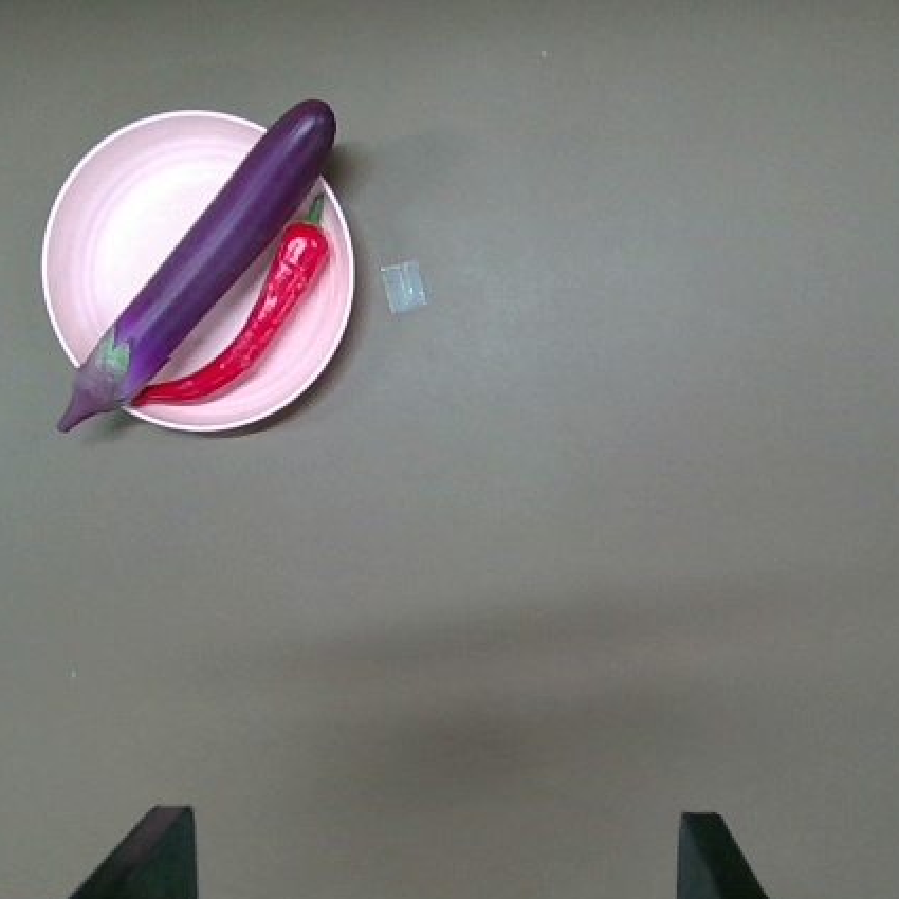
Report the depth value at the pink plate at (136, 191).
526 millimeters.
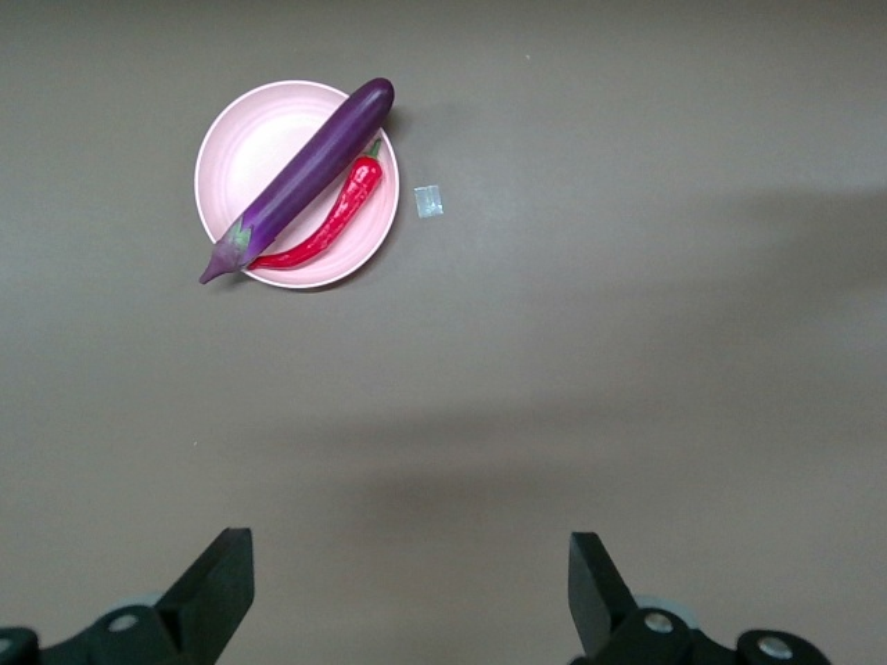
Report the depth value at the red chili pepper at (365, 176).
516 millimeters.
